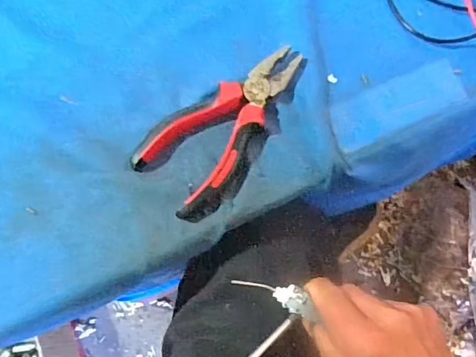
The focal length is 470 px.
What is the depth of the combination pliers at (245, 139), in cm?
37.8
